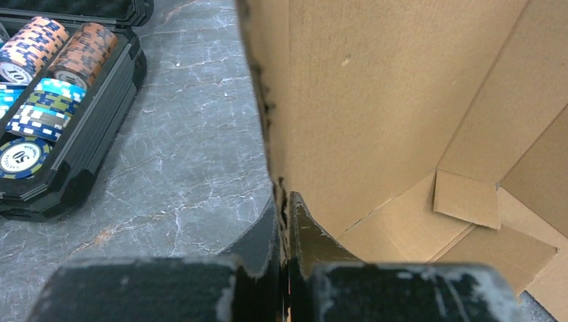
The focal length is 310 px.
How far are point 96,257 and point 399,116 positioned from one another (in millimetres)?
259

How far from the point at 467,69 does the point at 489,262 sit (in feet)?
0.522

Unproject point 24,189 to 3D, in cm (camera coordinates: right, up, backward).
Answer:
(-18.8, -2.1, -23.0)

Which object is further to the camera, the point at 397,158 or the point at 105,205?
the point at 105,205

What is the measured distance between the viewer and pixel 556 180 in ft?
0.808

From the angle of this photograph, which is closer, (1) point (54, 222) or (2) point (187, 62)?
(1) point (54, 222)

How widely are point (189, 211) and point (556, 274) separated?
316 mm

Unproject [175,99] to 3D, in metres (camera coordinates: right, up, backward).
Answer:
(-0.122, 0.069, -0.357)

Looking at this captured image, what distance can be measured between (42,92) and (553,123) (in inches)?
16.07

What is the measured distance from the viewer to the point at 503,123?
0.246 metres

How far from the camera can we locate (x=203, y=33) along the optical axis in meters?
0.422

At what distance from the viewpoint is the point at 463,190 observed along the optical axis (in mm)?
287

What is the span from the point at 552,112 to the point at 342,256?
242mm

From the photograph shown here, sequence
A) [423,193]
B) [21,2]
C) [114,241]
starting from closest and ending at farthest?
[114,241], [423,193], [21,2]

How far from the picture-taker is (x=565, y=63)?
20.0 centimetres

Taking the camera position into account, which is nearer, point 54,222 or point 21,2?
point 54,222

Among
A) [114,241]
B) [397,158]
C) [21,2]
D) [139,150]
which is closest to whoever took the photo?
[397,158]

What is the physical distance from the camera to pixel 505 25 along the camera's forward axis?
18.6 centimetres

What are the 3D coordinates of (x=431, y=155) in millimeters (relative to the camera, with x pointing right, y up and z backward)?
(129, 5, -271)

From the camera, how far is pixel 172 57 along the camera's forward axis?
0.395 m

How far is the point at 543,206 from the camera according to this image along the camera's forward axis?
0.263m

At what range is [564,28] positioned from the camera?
0.187 meters

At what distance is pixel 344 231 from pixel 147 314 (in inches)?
9.75
